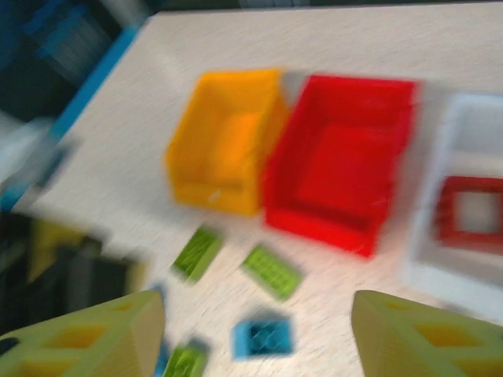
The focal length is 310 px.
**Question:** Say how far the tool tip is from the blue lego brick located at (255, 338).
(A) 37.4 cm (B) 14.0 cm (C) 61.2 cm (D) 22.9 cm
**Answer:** (D) 22.9 cm

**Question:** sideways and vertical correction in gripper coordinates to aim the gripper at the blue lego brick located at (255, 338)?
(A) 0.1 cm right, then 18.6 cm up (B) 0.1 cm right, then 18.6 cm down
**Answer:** (B) 0.1 cm right, then 18.6 cm down

